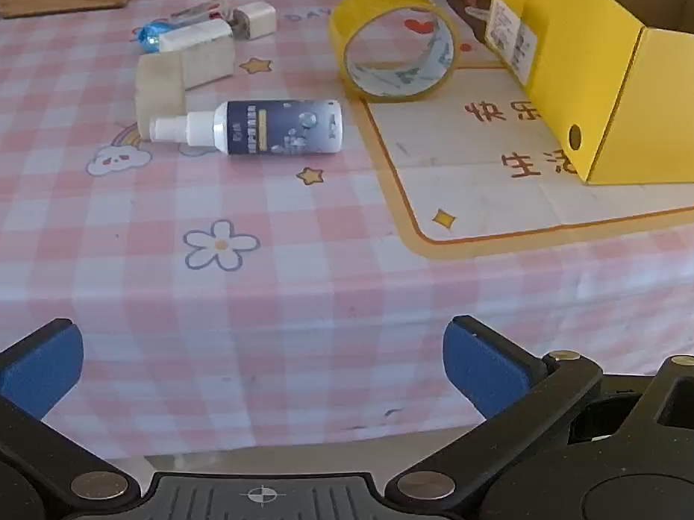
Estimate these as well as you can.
<question>Which vertical edge of the picture, right or left, is nearest to the small spray bottle at (239, 126)?</question>
<answer>left</answer>
<question>To tow the white block at (202, 45) toward the nearer side edge of the picture, do you pull it right?</question>
<answer>no</answer>
<question>If you scatter-plot the objects' pixel coordinates on matplotlib's default y-up axes without inverting them, which of the white block at (202, 45) or the small spray bottle at (239, 126) is plotted lower?</question>
<answer>the white block</answer>
